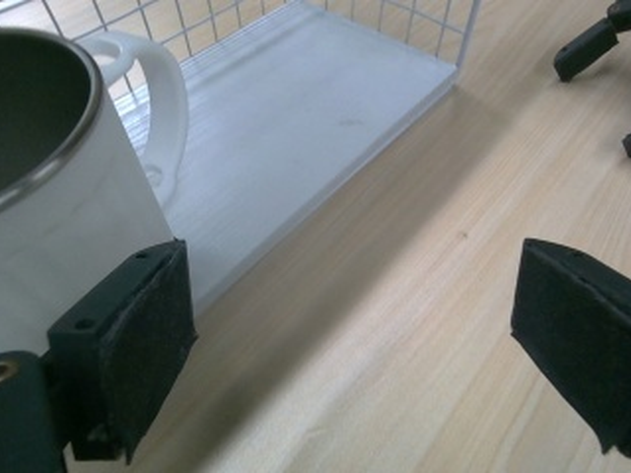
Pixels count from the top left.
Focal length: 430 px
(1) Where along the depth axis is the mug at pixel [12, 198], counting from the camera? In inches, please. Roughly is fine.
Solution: about 4 inches
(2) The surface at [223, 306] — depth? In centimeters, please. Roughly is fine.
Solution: about 21 centimeters
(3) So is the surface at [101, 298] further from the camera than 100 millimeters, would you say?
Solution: no
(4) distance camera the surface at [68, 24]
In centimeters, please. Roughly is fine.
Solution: about 34 centimeters
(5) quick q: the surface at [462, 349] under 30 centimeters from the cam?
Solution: yes
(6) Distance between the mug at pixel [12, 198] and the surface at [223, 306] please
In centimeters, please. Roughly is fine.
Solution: about 12 centimeters
